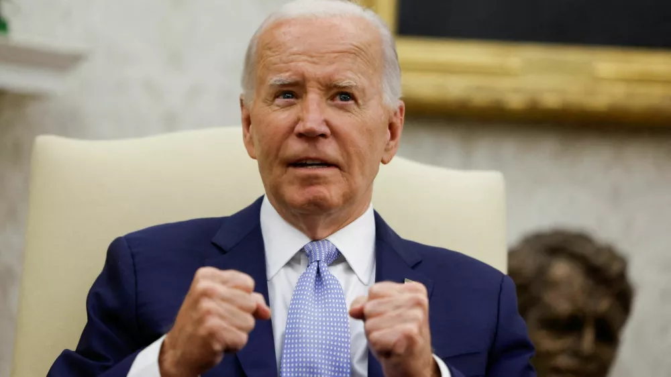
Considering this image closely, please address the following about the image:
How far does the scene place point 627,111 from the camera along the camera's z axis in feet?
17.2

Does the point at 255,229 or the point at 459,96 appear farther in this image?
the point at 459,96

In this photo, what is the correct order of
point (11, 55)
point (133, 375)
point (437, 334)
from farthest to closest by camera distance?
point (11, 55), point (437, 334), point (133, 375)

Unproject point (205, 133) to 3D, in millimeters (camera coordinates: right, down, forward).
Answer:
(-272, -115, 3592)

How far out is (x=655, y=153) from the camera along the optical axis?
17.8 ft

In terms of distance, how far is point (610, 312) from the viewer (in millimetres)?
4652

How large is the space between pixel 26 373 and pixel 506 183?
249cm

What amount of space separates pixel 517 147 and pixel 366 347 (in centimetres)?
249

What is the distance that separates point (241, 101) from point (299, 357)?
2.26 feet

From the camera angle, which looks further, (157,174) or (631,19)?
(631,19)

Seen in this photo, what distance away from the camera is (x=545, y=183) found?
17.7 ft

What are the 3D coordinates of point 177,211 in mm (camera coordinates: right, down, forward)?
(-316, 46, 3434)

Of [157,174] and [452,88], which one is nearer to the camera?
[157,174]

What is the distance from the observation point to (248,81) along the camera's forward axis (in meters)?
3.20

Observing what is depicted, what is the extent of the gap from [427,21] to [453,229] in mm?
1791

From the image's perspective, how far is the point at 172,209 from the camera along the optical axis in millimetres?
3430

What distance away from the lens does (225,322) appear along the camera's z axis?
231 centimetres

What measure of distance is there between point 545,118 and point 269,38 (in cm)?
235

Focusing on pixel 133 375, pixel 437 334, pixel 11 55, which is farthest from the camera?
pixel 11 55

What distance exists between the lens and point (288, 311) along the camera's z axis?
9.57 ft

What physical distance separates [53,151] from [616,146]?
8.27ft

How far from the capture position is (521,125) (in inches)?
210

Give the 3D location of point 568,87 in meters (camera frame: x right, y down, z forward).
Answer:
(0.71, -0.31, 5.21)
